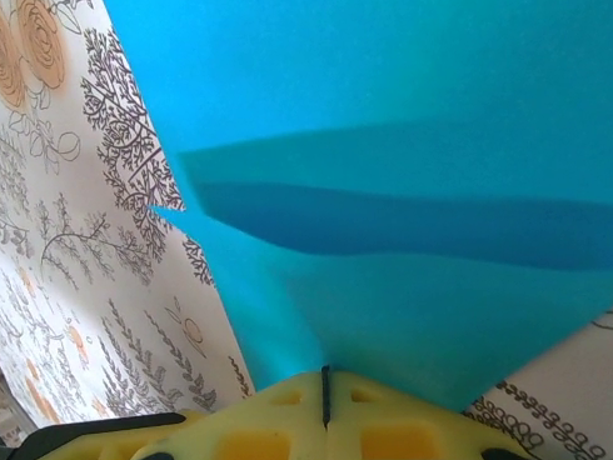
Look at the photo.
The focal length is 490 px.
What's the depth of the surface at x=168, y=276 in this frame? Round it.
13 cm
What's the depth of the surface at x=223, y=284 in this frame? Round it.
11 cm
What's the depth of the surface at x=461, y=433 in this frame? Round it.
7 cm
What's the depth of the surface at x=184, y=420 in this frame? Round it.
13 cm
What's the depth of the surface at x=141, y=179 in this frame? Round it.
12 cm
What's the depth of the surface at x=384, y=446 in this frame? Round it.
7 cm
